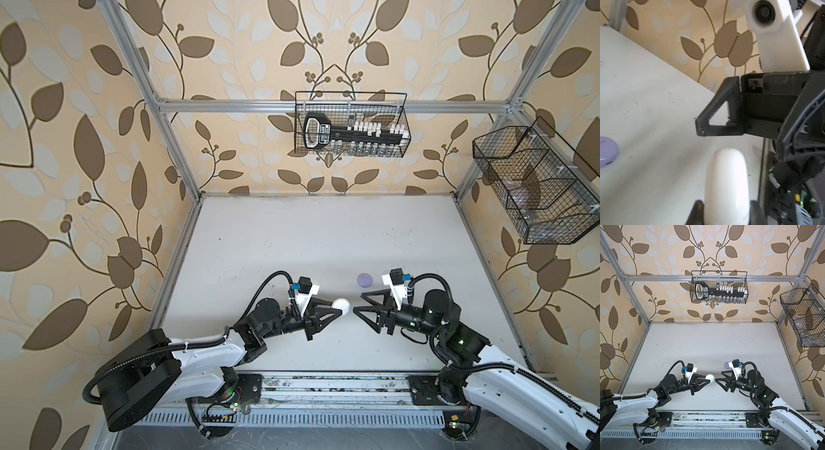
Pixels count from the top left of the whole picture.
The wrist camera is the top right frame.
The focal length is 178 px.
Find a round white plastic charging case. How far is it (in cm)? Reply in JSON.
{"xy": [727, 198], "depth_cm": 7.3}
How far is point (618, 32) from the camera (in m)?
0.688
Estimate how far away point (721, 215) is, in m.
0.071
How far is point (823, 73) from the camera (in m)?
0.148
